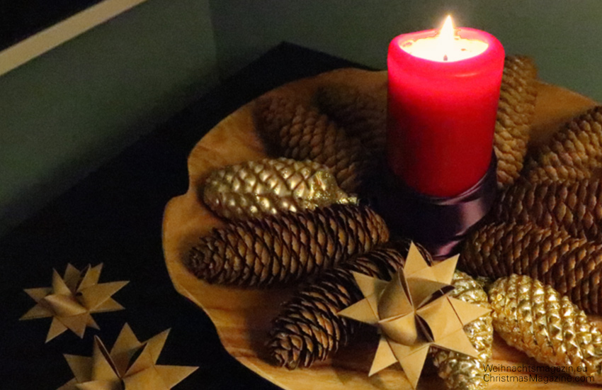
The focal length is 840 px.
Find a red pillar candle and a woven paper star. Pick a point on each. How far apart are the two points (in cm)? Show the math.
Red pillar candle: at (442, 107), depth ~ 49.0 cm
Woven paper star: at (73, 301), depth ~ 53.2 cm
Gap in the image plane ~ 25.5 cm
Depth gap = 53.2 - 49.0 = 4.2 cm
Distance = sqrt(gap in the image plane**2 + depth gap**2) = sqrt(25.5**2 + 4.2**2) = 25.8 cm
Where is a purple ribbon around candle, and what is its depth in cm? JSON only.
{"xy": [433, 211], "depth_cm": 52.8}
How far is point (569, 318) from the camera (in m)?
0.47
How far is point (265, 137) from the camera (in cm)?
61.5
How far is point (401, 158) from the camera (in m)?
0.52
